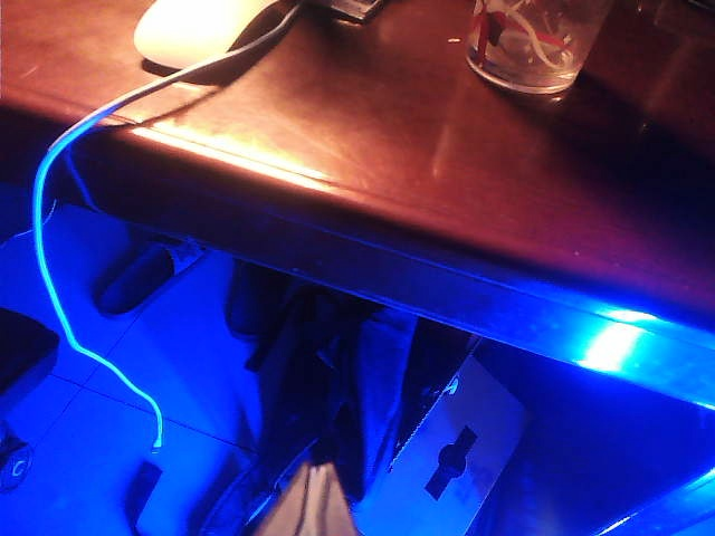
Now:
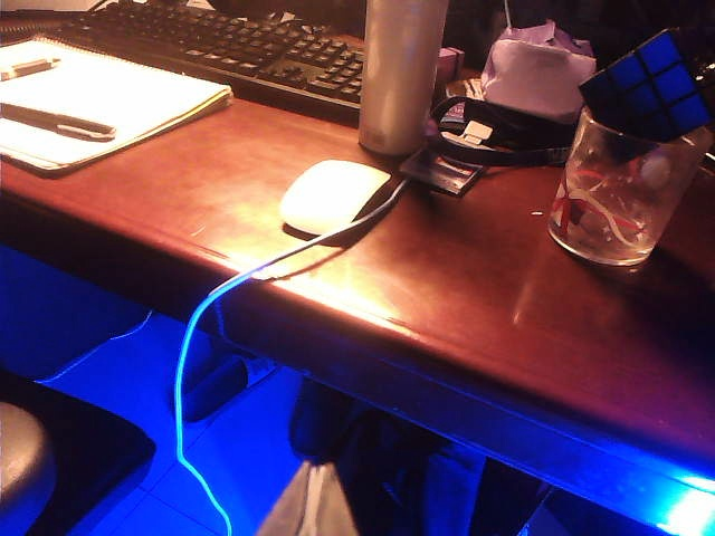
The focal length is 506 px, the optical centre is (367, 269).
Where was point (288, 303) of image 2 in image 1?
[149, 153]
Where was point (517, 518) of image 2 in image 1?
[447, 370]
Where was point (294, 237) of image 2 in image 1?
[156, 75]
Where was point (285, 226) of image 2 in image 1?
[145, 62]
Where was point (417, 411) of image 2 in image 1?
[319, 270]
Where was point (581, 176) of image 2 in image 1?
out of view
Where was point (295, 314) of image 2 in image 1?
[161, 167]
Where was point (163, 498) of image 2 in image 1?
[99, 390]
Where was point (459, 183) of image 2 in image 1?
[364, 7]
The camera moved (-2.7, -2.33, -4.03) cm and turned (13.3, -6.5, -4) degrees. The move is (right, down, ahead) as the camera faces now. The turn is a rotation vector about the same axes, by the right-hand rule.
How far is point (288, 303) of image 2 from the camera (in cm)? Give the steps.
Same point in image 1: (149, 153)
Lens distortion: small
With the camera's turn undone = (149, 153) rotated by (-13.3, 6.5, 4) degrees = (223, 263)
Disparity in x = 223 - 288 = -65 px
Pixels from centre = 223 - 367 = -144 px
Depth = (focal length × move right - pixels from centre × move ahead) / disparity = (506 × (-2.7) - (-144) × (-4.03)) / (-65) = (-1366.2 - 580.32) / (-65) = -1946.52 / (-65) = 29.9 cm
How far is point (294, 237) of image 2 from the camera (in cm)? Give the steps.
Same point in image 1: (156, 75)
Lens distortion: small
With the camera's turn undone = (156, 75) rotated by (-13.3, 6.5, 4) degrees = (240, 195)
Disparity in x = 240 - 294 = -54 px
Pixels from centre = 240 - 367 = -127 px
Depth = (focal length × move right - pixels from centre × move ahead) / disparity = (506 × (-2.7) - (-127) × (-4.03)) / (-54) = (-1366.2 - 511.81) / (-54) = -1878.01 / (-54) = 34.8 cm
